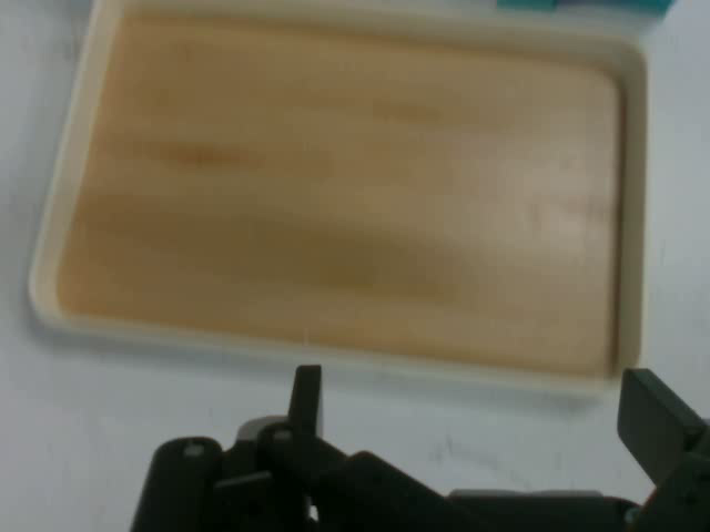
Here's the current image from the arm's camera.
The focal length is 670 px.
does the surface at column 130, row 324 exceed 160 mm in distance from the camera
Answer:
yes
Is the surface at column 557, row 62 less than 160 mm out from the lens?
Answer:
no
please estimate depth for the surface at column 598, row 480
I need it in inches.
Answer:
about 12.8 in
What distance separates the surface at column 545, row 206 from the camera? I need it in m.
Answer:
about 0.357 m
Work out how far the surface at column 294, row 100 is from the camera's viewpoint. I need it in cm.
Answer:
about 36.9 cm
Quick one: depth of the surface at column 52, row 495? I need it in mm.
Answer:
about 320 mm
